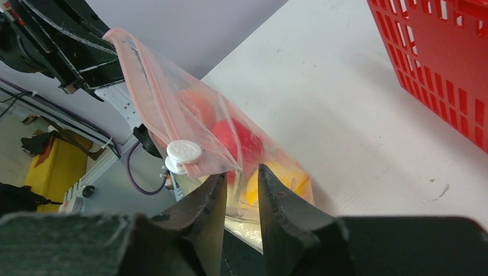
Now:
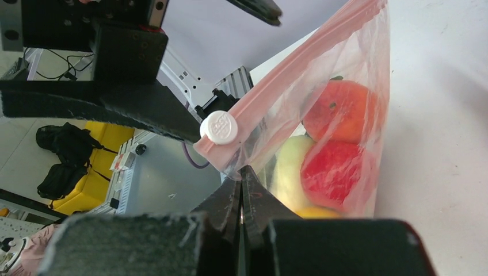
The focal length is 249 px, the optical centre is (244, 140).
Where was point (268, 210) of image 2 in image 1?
on the gripper
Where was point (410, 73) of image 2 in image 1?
[327, 63]
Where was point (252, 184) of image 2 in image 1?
on the gripper
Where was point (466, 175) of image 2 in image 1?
[387, 141]
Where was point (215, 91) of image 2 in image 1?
hidden
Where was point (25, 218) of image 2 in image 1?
out of view
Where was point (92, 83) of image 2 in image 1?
moved
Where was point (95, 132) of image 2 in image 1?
[37, 187]
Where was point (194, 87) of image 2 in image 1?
[128, 112]
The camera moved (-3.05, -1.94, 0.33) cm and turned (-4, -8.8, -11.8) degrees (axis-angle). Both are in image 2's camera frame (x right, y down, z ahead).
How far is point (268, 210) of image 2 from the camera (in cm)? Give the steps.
Same point in image 1: it moves with the camera, so can't triangulate
Estimated depth ≈ 8.0 cm
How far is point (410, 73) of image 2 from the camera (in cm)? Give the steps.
Same point in image 1: (327, 63)
Lens distortion: small
With the camera's turn undone = (327, 63) rotated by (4, 8.8, 11.8) degrees = (392, 62)
Parallax in x = 392 - 410 = -18 px
Pixels from centre = 392 - 244 = 148 px
Depth = (focal length · move right - pixels from centre · move ahead) / parallax = (249 · (-3.05) - 148 · 0.33) / (-18) = (-759.45 - 48.84) / (-18) = -808.29 / (-18) = 44.9 cm
